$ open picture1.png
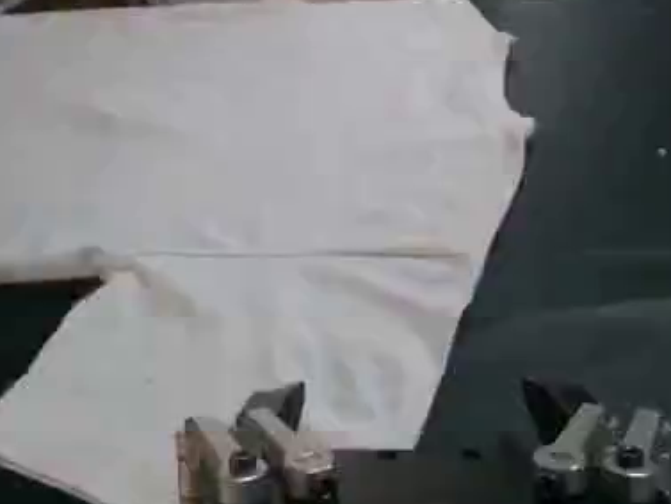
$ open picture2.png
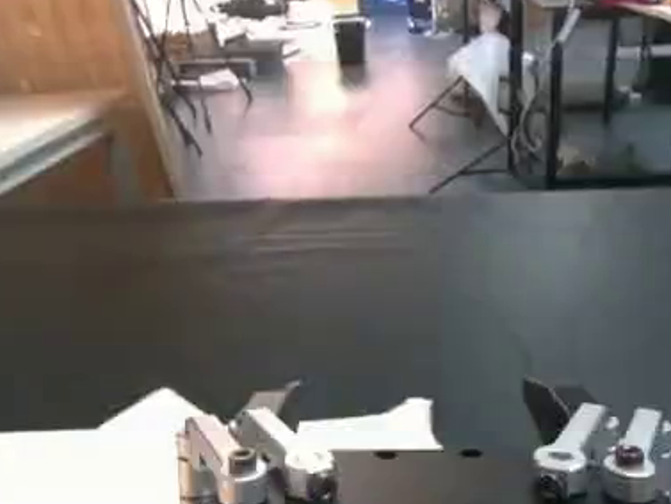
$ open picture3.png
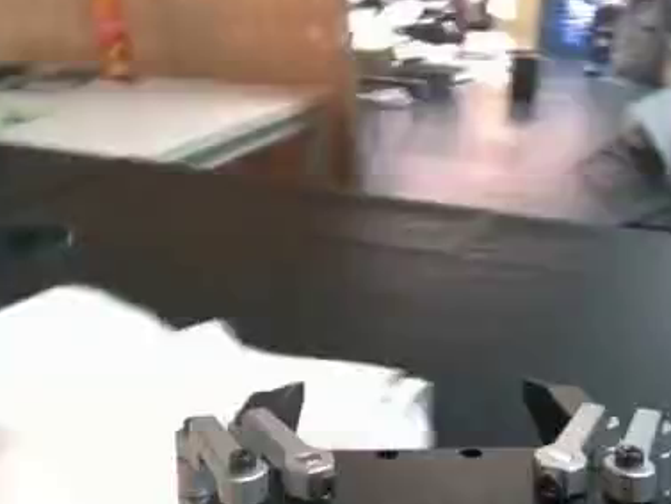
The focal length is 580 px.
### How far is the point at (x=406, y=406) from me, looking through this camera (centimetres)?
~31.2 centimeters

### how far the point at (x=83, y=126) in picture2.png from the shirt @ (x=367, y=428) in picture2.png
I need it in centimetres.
~97.9 centimeters

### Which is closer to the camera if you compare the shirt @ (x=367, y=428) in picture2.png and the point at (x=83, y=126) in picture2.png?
The shirt @ (x=367, y=428) in picture2.png

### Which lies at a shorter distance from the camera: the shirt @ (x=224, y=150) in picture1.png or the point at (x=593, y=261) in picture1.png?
The point at (x=593, y=261) in picture1.png

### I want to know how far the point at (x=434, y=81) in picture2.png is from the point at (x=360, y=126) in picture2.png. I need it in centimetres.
~116.5 centimeters

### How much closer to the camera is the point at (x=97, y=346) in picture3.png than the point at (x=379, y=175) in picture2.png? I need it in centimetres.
260.8 centimeters

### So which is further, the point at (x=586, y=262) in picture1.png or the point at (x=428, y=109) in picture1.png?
The point at (x=428, y=109) in picture1.png

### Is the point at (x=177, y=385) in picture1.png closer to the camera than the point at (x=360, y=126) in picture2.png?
Yes

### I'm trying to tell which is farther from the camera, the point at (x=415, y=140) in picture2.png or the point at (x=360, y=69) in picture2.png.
The point at (x=360, y=69) in picture2.png

